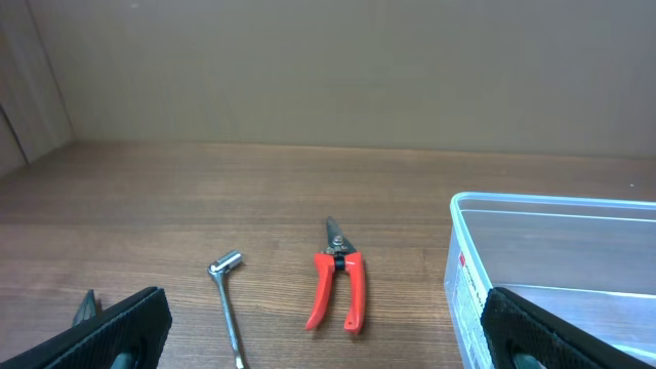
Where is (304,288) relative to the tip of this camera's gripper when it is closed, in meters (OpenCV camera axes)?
(-0.022, 0.066, 0.227)

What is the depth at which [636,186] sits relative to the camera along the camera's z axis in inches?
19.68

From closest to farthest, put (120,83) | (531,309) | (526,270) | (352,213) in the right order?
(531,309) < (526,270) < (352,213) < (120,83)

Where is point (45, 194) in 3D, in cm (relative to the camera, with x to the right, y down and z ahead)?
(-40.5, 1.2, 47.1)

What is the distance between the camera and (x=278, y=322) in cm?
28.9

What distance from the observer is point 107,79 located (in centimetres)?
59.8

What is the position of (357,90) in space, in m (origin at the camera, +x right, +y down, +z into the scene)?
(0.051, -0.166, 0.582)

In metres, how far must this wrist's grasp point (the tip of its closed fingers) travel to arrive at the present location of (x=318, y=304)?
0.21

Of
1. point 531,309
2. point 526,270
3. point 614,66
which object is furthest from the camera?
point 614,66

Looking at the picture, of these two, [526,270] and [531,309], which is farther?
[526,270]

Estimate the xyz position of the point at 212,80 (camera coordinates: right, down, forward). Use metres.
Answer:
(-0.205, -0.187, 0.589)

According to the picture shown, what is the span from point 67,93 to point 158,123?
0.564 ft

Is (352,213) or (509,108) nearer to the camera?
(352,213)

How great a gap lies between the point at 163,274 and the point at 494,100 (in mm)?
567

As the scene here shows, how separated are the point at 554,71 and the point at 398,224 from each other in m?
0.39

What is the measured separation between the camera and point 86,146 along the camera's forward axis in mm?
623

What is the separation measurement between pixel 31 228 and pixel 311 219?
342mm

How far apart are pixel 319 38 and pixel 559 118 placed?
0.44 m

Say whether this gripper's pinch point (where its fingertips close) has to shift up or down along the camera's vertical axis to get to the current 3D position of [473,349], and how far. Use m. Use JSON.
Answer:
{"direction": "down", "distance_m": 0.081}

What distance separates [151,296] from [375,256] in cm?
29.7

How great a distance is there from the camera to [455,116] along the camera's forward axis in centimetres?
59.2

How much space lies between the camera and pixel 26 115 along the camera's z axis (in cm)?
54.9

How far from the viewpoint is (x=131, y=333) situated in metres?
0.08

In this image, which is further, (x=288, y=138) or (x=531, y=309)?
(x=288, y=138)

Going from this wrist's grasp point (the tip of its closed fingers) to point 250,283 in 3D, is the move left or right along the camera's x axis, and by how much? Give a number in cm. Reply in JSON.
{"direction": "left", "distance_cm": 7.5}

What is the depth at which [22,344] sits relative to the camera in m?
0.27

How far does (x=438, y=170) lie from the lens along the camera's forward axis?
542 millimetres
